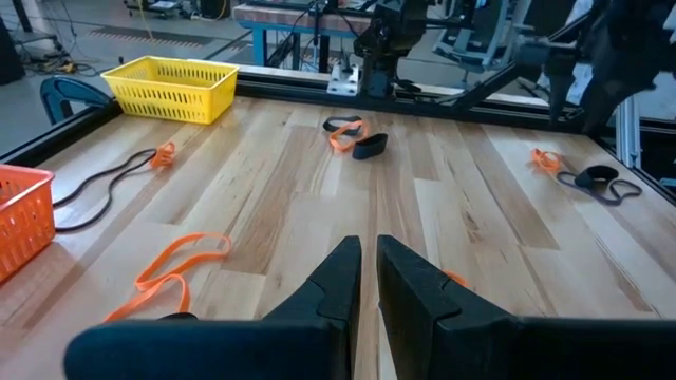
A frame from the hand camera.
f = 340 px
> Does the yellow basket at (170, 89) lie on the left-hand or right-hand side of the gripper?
left
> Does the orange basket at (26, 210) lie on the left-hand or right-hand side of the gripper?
left
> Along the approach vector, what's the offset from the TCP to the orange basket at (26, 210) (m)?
0.126 m
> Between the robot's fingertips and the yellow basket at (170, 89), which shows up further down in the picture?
the robot's fingertips
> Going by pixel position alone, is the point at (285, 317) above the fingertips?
no
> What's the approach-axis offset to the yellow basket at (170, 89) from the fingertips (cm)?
36.3 cm
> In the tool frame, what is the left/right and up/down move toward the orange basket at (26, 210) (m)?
left: 0.234 m; down: 0.039 m
